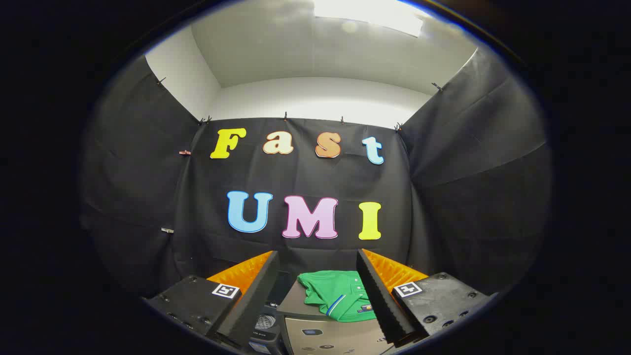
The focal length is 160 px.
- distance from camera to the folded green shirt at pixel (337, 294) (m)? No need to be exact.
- 0.32 m
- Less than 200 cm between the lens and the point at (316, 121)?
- Yes
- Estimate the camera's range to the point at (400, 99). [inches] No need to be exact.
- 69 in
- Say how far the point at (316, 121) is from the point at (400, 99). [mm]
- 1410 mm
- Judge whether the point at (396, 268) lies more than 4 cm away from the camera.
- Yes
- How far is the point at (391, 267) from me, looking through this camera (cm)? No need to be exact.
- 10 cm
